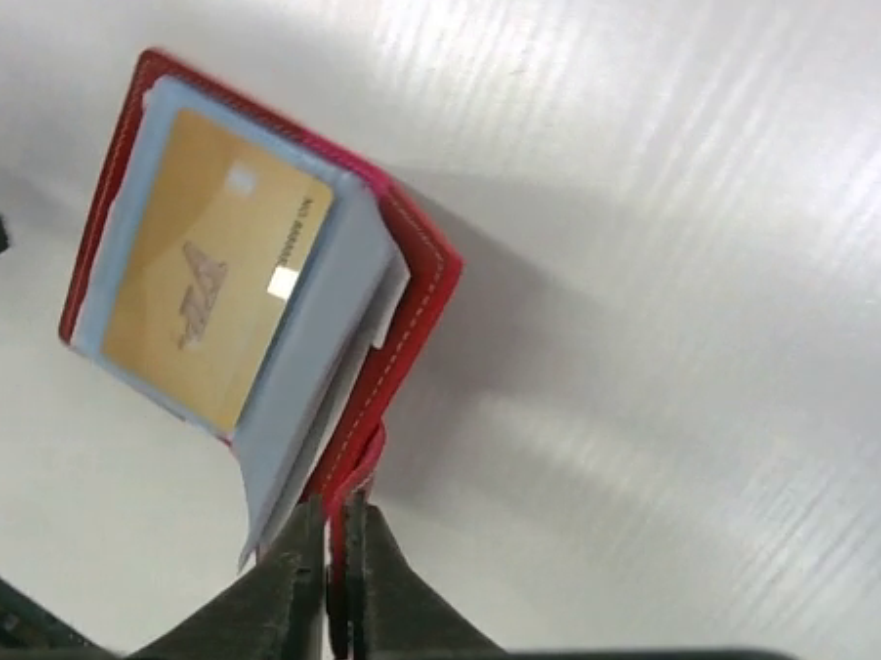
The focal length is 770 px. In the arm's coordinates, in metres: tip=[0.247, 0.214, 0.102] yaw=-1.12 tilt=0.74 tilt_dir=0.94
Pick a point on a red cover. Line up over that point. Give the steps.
Red cover: at (346, 465)
Where the gripper would land: (466, 422)
Error right in the image ≈ -0.021 m
Error up in the image ≈ -0.004 m
Image right, in the arm's axes = (cos(yaw), sin(yaw)) = (cos(-1.12), sin(-1.12)) = (0.436, -0.900)
Image up, in the arm's axes = (-sin(yaw), cos(yaw)) = (0.900, 0.436)
Move = error right · image right + error up · image up = -0.021 · (0.436, -0.900) + (-0.004) · (0.900, 0.436) = (-0.013, 0.017) m
Target = tip + move = (0.247, 0.214) + (-0.013, 0.017) = (0.234, 0.231) m
Distance to move = √((-0.013)² + 0.017²) = 0.021 m
Lined up before the move (within 0.02 m)? 0.021 ≥ 0.02, so no
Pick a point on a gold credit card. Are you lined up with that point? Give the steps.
Gold credit card: at (233, 219)
Where the gripper would land: (466, 422)
Error right in the image ≈ -0.063 m
Error up in the image ≈ 0.060 m
Image right, in the arm's axes = (cos(yaw), sin(yaw)) = (cos(-1.12), sin(-1.12)) = (0.436, -0.900)
Image up, in the arm's axes = (-sin(yaw), cos(yaw)) = (0.900, 0.436)
Move = error right · image right + error up · image up = -0.063 · (0.436, -0.900) + 0.060 · (0.900, 0.436) = (0.027, 0.083) m
Target = tip + move = (0.247, 0.214) + (0.027, 0.083) = (0.274, 0.297) m
Distance to move = √(0.027² + 0.083²) = 0.087 m
Lined up (within 0.02 m)? 0.087 ≥ 0.02, so no
